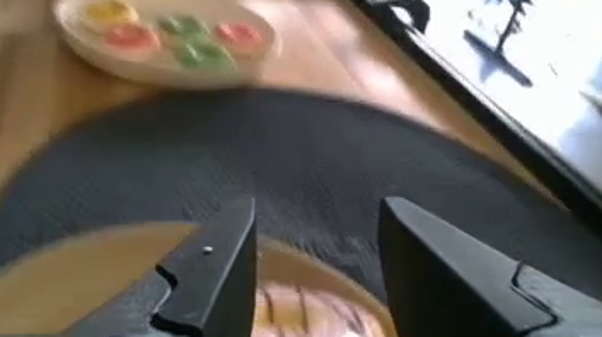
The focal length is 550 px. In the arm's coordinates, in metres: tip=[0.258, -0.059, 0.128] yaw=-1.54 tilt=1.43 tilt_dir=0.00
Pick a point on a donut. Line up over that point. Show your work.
Donut: pixel (111, 12)
Spot straight below the gripper: below the picture
Offset right in the picture ~ -0.138 m
Offset up in the picture ~ 0.394 m
Picture right, in the arm's axes = (cos(yaw), sin(yaw)) = (cos(-1.54), sin(-1.54)) = (0.031, -1.000)
Picture up, in the arm's axes = (-sin(yaw), cos(yaw)) = (1.000, 0.031)
Move = offset right * picture right + offset up * picture up = -0.138 * (0.031, -1.000) + 0.394 * (1.000, 0.031) = (0.390, 0.150) m
Goal = tip + move = (0.258, -0.059) + (0.390, 0.150) = (0.648, 0.091) m
Length of the move = sqrt(0.390**2 + 0.150**2) = 0.418 m
Already lined up (within 0.02 m)? 0.418 >= 0.02, so no
